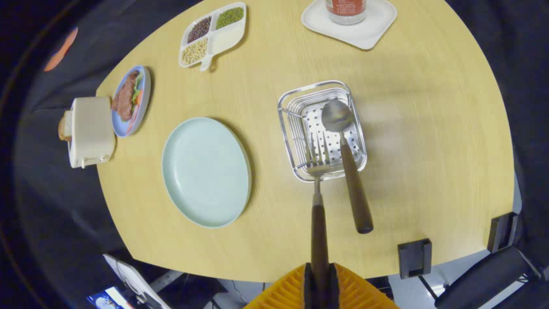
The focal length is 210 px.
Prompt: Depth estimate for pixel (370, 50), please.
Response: Around 25.5 cm.

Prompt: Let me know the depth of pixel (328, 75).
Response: Looks like 28.2 cm.

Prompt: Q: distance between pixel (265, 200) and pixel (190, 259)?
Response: I'd say 31.5 cm.

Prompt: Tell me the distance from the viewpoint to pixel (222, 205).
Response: It's roughly 35.8 cm from the lens.

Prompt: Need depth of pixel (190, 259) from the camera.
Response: About 43.2 cm.

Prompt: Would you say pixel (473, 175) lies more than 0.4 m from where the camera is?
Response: No

